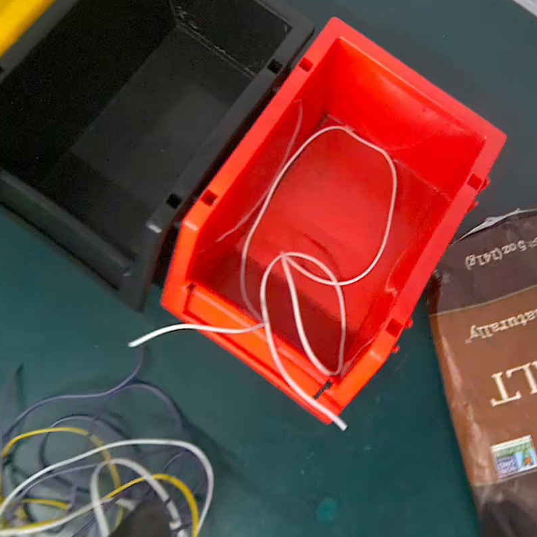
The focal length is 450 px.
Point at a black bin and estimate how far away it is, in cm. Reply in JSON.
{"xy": [117, 103], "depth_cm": 31.8}
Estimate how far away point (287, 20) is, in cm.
26.5
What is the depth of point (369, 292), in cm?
31.3
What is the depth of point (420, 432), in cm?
30.4
